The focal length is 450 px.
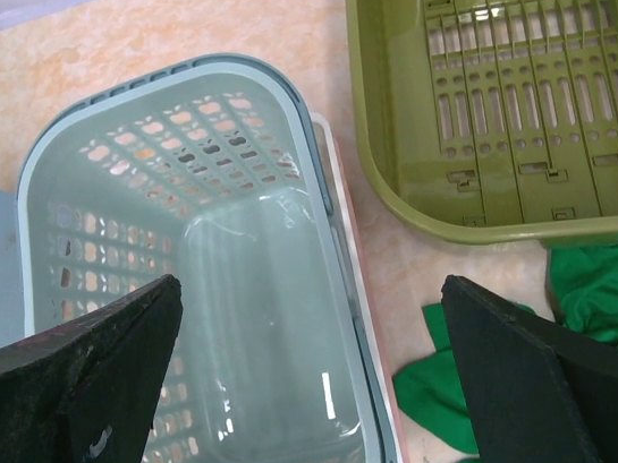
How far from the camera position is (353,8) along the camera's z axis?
31.0 centimetres

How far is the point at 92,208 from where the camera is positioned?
1.095ft

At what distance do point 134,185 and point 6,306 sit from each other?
0.205 meters

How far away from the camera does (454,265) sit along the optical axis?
16.33 inches

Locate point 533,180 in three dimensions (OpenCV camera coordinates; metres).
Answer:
(0.204, -0.046, 0.394)

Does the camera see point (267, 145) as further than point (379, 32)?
No

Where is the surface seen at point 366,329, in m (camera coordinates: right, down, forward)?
(0.030, 0.050, 0.228)

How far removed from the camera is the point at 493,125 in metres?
0.416

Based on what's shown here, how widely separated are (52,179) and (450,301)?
0.274 meters

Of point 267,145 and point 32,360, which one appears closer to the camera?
point 32,360

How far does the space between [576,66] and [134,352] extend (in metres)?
0.459

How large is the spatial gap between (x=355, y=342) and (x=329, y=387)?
0.576 feet

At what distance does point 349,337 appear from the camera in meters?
0.221

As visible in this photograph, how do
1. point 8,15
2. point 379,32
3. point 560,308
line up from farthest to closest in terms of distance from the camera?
point 8,15 → point 379,32 → point 560,308

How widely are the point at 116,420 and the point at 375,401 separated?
0.137 metres

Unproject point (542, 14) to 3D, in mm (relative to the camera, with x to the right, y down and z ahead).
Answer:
(232, -216, 425)

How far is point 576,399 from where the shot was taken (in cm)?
7.3

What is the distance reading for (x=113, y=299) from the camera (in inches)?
13.31

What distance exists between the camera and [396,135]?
436 mm

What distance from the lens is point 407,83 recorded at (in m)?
0.447

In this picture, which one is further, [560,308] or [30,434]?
[560,308]

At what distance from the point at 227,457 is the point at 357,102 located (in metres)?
0.308

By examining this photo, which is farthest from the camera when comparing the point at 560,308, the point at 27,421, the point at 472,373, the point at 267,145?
the point at 560,308
